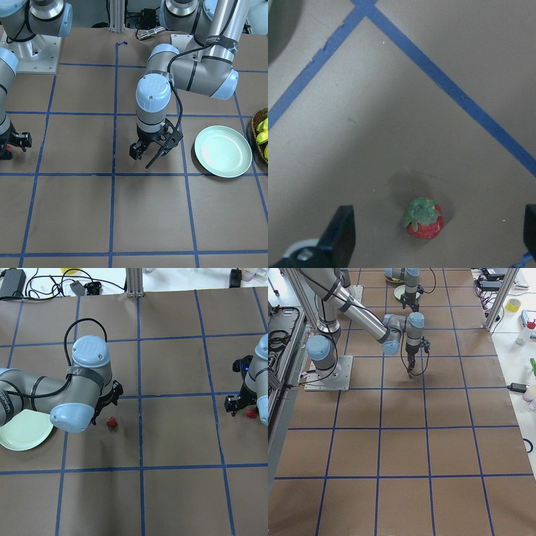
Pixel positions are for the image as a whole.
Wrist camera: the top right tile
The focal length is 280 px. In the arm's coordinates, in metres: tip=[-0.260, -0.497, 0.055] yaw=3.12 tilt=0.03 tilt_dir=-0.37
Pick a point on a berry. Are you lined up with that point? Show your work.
Berry: at (423, 219)
Where the gripper would land: (436, 174)
Error right in the picture: about -0.010 m
Error up in the picture: about -0.031 m
Picture right, in the arm's axes = (cos(yaw), sin(yaw)) = (cos(3.12), sin(3.12)) = (-1.000, 0.022)
Picture up, in the arm's axes = (-sin(yaw), cos(yaw)) = (-0.022, -1.000)
Move = error right * picture right + error up * picture up = -0.010 * (-1.000, 0.022) + (-0.031) * (-0.022, -1.000) = (0.011, 0.031) m
New position = tip + move = (-0.260, -0.497) + (0.011, 0.031) = (-0.249, -0.466) m
Length of the move = sqrt(0.011^2 + 0.031^2) = 0.033 m
Lined up (within 0.02 m)? 0.033 >= 0.02, so no
